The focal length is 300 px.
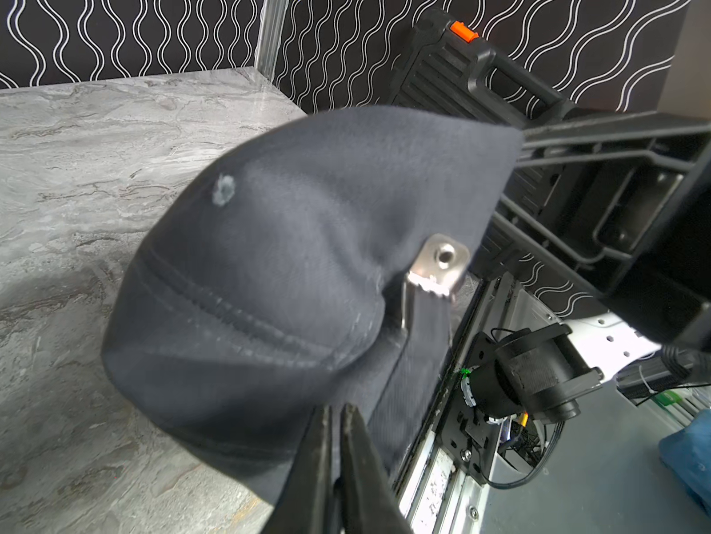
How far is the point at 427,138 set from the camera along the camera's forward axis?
0.092 metres

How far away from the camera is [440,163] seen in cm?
9.4

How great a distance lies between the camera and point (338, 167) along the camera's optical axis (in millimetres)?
89

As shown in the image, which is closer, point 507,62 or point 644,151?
point 644,151

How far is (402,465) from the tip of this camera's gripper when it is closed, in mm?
313

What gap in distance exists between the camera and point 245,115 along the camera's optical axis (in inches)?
22.75

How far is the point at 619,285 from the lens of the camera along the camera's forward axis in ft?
0.429

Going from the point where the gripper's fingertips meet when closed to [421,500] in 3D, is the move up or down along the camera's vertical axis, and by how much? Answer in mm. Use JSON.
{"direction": "down", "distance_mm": 188}

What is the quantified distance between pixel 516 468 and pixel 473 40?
0.557 metres

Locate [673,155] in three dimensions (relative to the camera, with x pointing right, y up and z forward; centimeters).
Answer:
(11.2, 3.7, 11.1)

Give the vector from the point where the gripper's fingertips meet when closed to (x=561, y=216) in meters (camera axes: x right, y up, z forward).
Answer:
(0.090, 0.066, 0.030)

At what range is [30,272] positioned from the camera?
285 millimetres

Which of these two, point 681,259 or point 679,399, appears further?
point 679,399

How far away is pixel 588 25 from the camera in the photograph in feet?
1.352

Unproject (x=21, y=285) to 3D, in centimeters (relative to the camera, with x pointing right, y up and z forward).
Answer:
(-33.1, -1.7, 27.6)

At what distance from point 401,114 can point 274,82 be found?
2.728 feet

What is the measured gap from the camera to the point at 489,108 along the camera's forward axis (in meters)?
0.455

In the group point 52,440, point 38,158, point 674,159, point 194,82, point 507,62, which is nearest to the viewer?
point 674,159

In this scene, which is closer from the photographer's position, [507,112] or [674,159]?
[674,159]

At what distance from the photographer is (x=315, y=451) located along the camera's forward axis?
7.0 cm

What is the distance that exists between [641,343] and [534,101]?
0.336 m

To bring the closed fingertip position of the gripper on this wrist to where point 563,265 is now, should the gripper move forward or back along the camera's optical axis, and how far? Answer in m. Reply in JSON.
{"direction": "forward", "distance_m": 0.032}

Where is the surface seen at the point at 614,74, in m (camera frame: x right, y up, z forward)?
(0.355, 0.248, 0.420)

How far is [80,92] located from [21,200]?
221 millimetres

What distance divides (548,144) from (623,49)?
0.465 meters

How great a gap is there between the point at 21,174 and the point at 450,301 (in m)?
0.504

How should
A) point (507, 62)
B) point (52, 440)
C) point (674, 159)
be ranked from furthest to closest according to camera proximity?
point (507, 62) → point (52, 440) → point (674, 159)
